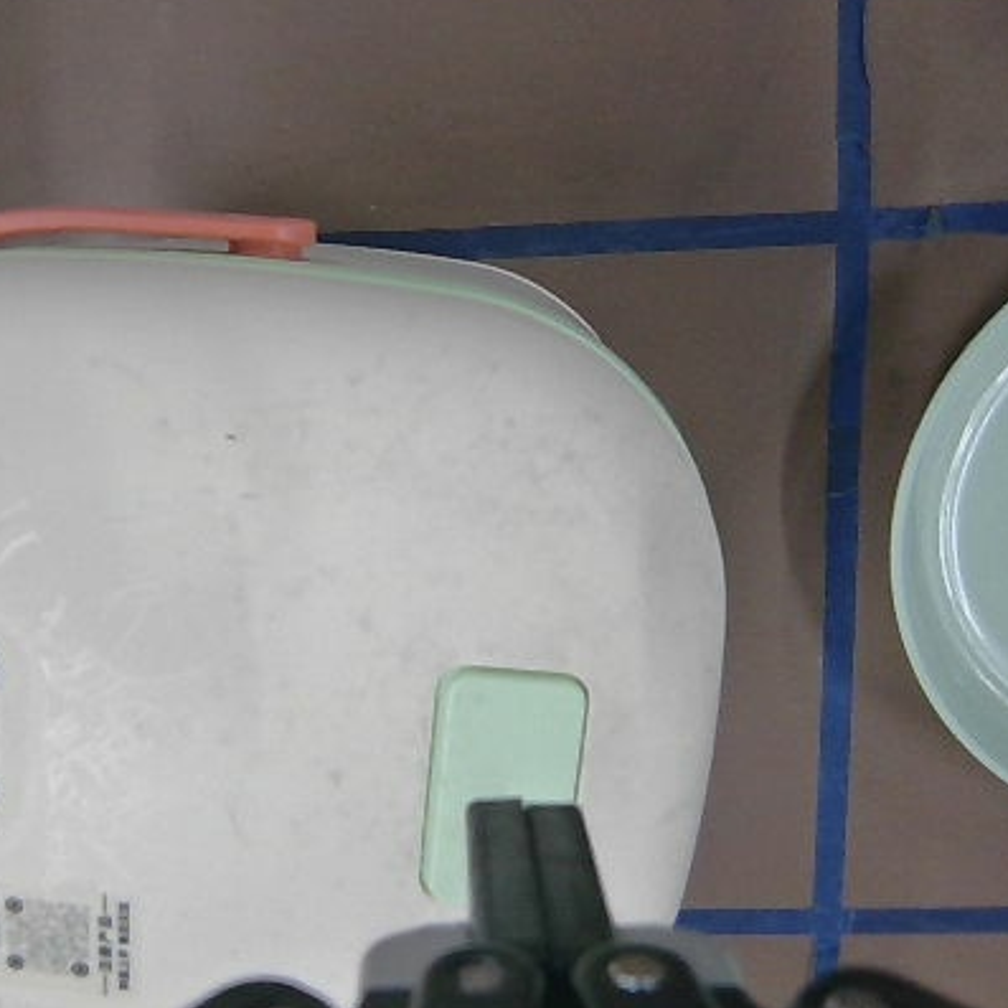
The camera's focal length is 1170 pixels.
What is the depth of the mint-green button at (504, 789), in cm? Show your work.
True size ≈ 2.6 cm
Endpoints: (426, 782), (575, 797)
Size in the image = √((575 − 426)² + (797 − 782)²) = 150 px
Depth = focal length × true size / size in the image = 1170 × 2.6 / 150 = 20.3 cm
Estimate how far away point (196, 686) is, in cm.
20.0
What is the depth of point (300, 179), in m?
0.364
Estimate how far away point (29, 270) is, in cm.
20.4
